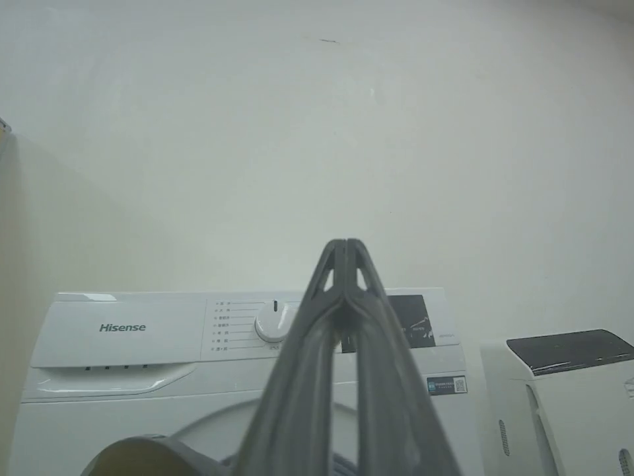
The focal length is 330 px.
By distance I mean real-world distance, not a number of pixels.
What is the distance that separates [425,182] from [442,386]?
65.8 centimetres

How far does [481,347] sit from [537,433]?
9.13 inches

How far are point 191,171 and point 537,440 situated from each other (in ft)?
3.482

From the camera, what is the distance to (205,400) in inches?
17.56

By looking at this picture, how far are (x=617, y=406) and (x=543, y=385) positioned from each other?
20.1cm

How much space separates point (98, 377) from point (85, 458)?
9.2 centimetres

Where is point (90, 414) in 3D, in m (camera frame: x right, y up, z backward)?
(-0.283, -0.221, -0.423)

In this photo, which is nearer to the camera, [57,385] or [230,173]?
[57,385]

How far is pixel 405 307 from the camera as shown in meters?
0.533

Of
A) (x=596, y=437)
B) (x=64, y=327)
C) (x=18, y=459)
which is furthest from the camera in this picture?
(x=596, y=437)

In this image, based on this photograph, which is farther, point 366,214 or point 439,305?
point 366,214

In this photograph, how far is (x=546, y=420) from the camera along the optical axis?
0.642 m

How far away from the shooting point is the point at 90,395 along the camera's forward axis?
17.12 inches

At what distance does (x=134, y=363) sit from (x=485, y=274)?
0.868m

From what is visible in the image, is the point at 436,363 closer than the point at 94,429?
No

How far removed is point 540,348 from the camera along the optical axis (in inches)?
29.57

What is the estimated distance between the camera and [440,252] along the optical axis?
0.912 meters

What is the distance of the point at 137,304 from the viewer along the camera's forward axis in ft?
1.620

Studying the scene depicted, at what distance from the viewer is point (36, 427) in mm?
409

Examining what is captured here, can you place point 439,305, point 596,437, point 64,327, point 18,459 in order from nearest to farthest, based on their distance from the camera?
point 18,459
point 64,327
point 439,305
point 596,437

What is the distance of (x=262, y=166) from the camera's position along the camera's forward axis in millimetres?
910

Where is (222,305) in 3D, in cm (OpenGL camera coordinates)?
(-14.2, -10.2, -50.3)

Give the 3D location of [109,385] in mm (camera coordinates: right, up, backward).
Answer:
(-270, -192, -444)
